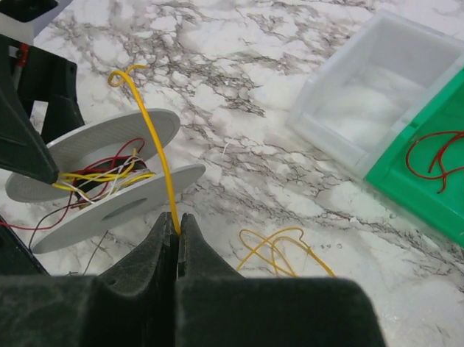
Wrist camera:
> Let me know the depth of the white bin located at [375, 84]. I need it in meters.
0.445
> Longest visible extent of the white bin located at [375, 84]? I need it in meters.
0.186
